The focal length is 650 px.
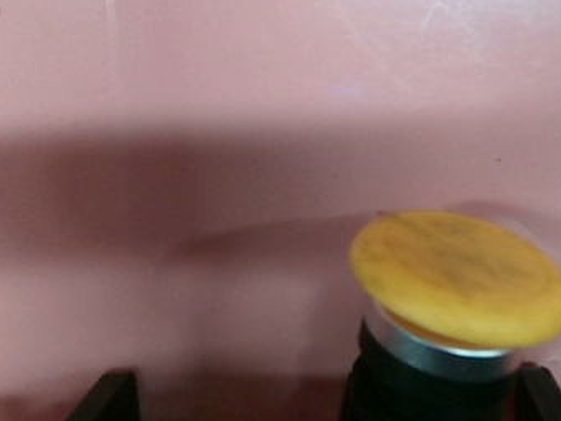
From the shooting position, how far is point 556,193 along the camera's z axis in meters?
0.136

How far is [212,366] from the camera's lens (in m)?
0.155

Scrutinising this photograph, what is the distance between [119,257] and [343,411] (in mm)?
61

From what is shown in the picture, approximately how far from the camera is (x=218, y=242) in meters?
0.149

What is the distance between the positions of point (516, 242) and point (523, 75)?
0.118ft

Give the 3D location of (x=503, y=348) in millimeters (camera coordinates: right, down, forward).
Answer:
(40, 25, 114)

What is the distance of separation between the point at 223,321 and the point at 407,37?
0.076 m

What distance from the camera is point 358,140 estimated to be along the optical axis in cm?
14.0

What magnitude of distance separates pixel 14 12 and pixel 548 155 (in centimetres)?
12.0

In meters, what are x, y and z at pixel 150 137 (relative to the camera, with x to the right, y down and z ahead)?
(-0.028, -0.016, 0.146)

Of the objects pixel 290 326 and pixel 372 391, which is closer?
pixel 372 391

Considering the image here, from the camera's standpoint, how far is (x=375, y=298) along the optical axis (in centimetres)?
12.3

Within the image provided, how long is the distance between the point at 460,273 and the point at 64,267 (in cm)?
9.0

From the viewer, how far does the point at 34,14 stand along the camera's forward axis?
0.473 feet

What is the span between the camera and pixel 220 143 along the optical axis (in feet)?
0.474

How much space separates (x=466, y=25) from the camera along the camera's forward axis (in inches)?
5.18

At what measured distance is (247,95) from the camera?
0.464 ft

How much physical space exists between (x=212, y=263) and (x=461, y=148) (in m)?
0.062

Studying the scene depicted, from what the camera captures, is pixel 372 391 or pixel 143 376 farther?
pixel 143 376

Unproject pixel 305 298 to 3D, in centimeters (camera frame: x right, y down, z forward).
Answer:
(0.6, 2.0, 14.9)
